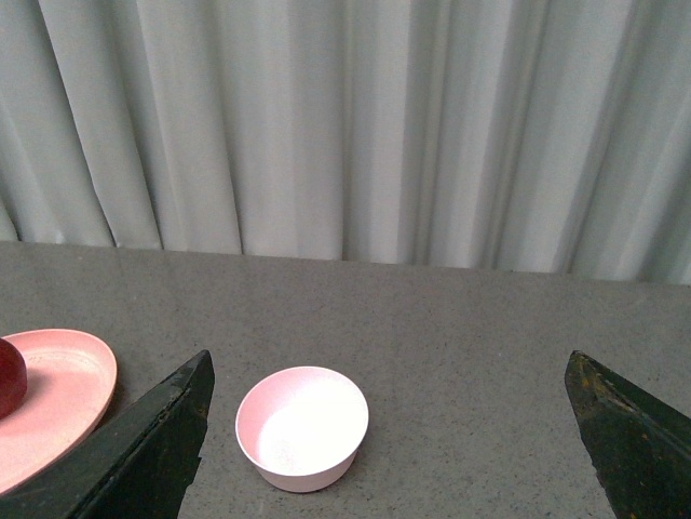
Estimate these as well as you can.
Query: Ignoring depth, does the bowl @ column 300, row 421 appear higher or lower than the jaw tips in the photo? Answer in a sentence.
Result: The bowl @ column 300, row 421 is lower in the photo.
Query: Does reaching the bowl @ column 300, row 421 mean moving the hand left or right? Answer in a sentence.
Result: The bowl @ column 300, row 421 lies to the gripper's left.
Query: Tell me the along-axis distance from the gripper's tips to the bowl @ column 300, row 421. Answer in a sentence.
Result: Only counting the approach direction, the bowl @ column 300, row 421 is forward of the fingertip plane by 0.229 m.
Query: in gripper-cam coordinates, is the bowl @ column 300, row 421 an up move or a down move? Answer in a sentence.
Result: To face the bowl @ column 300, row 421 head-on, the arm should shift in its camera frame down.
